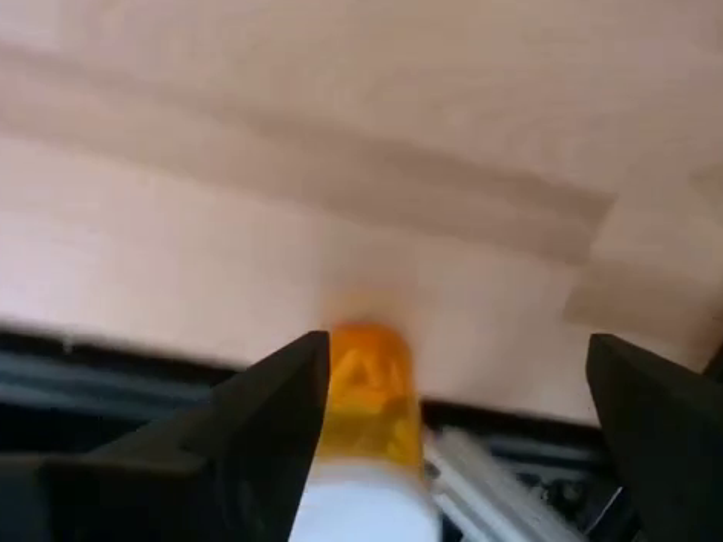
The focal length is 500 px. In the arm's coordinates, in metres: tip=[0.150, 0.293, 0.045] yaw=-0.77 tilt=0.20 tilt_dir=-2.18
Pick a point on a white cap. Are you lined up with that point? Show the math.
White cap: pixel (365, 504)
Going straight down, the gripper lands at: (444, 225)
Error right in the image ≈ -0.024 m
Error up in the image ≈ -0.044 m
Image right, in the arm's axes = (cos(yaw), sin(yaw)) = (cos(-0.77), sin(-0.77)) = (0.718, -0.696)
Image up, in the arm's axes = (-sin(yaw), cos(yaw)) = (0.696, 0.718)
Move = error right × image right + error up × image up = -0.024 × (0.718, -0.696) + (-0.044) × (0.696, 0.718) = (-0.048, -0.015) m
New position = tip + move = (0.150, 0.293) + (-0.048, -0.015) = (0.102, 0.278) m
Length of the move = √((-0.048)² + (-0.015)²) = 0.050 m
Lined up (within 0.02 m)? 0.050 ≥ 0.02, so no
